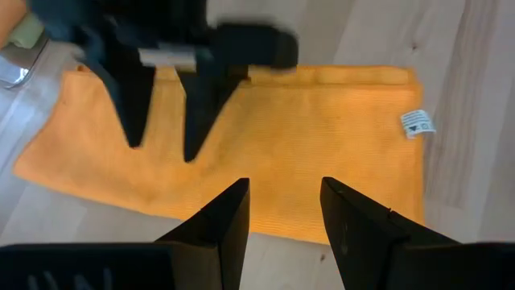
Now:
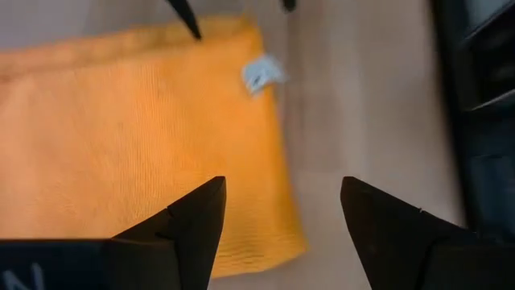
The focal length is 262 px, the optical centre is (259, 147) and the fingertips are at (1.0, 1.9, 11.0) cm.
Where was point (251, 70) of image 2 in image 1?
[410, 118]
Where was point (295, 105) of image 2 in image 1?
[435, 152]
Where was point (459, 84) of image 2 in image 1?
out of view
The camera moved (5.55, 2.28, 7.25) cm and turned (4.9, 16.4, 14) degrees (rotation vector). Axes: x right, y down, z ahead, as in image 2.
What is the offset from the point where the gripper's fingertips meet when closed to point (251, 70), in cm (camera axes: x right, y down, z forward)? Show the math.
Match in image 1: (410, 118)
Lens distortion: small
Corrected for the turn = (410, 118) rotated by (-4.9, -16.4, -14) degrees = (315, 119)
Parallax in x = 315 - 251 = 64 px
Pixels from centre = 315 - 259 = 56 px
Depth = (focal length * move right - pixels from centre * move ahead) / parallax = (262 * 5.55 - 56 * 7.25) / 64 = (1454.1 - 406) / 64 = 1048.1 / 64 = 16.4 cm
Right of the camera = (x - centre x) * depth / focal length = (251 - 259) * 16.4 / 262 = -0.5 cm
Down from the camera = (y - centre y) * depth / focal length = (70 - 147) * 16.4 / 262 = -4.8 cm
From the fingertips = (right, down, depth) - fingertips = (-0.5, -4.8, 16.4) - (1.0, 1.9, 11.0) = (-1.5, -6.7, 5.4) cm
Would the fingertips close on that exact spot? no
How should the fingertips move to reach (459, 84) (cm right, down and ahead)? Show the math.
Match in image 1: out of view, so can't triangulate
Estimated depth: about 14.8 cm
Right of the camera: about 11.5 cm
Down from the camera: about -3.6 cm
From the fingertips = (right, down, depth) - fingertips = (11.5, -3.6, 14.8) - (1.0, 1.9, 11.0) = (10.5, -5.5, 3.8) cm
Would the fingertips close on that exact spot? no
